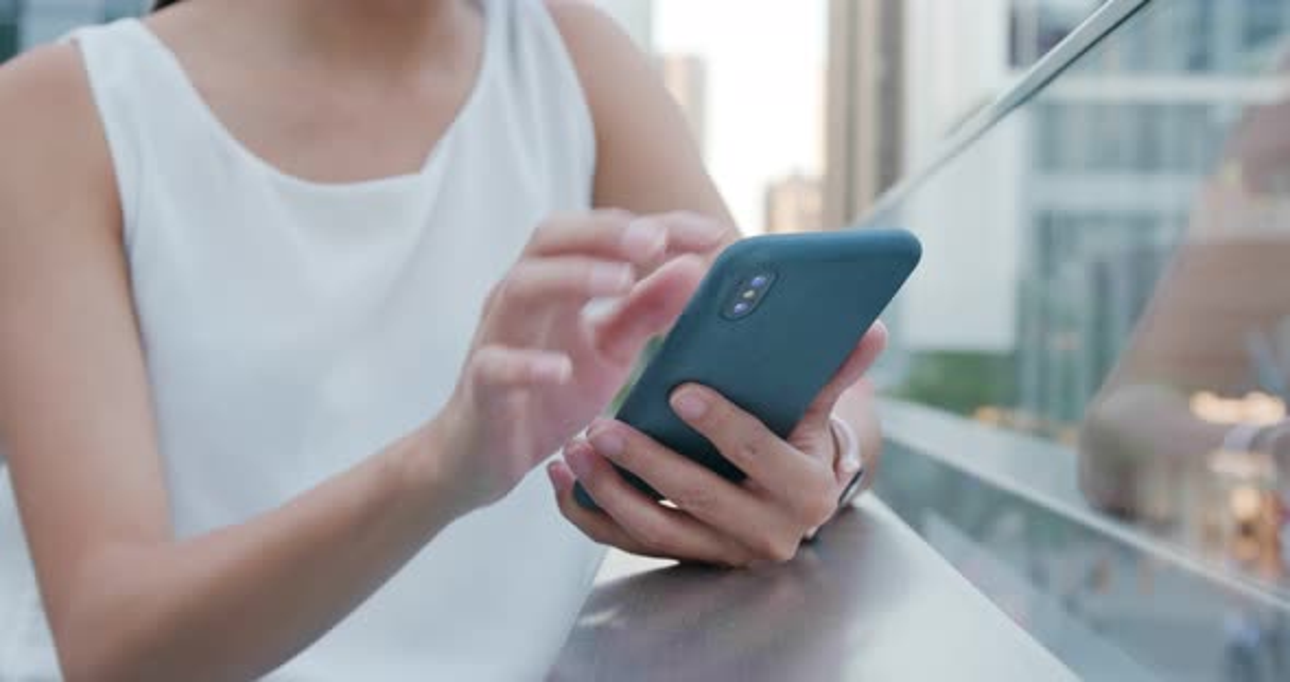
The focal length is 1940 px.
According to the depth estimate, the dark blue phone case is 65.4 centimetres from the camera.
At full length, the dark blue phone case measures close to 14.0 centimetres.
